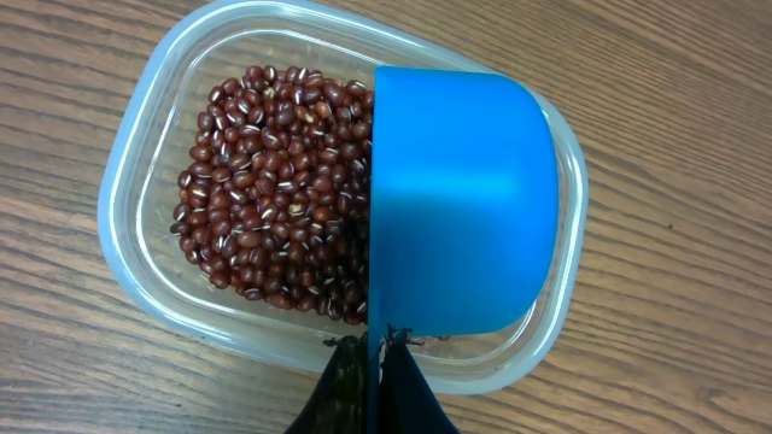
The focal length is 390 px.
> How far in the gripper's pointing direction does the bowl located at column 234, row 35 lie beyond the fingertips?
2.7 inches
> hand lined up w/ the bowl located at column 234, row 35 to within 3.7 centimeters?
no
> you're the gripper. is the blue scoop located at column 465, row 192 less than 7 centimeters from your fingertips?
yes
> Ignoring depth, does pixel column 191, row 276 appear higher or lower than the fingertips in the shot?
higher
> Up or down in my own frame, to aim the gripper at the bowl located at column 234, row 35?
up
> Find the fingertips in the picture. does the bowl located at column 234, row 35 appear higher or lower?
higher
